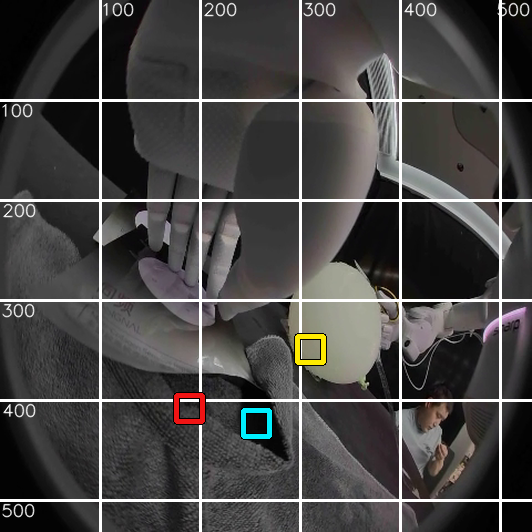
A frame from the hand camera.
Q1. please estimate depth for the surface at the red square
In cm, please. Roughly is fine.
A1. approximately 6 centimetres

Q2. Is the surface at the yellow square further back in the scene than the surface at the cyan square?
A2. yes

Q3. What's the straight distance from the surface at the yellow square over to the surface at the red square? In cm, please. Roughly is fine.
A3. approximately 19 centimetres

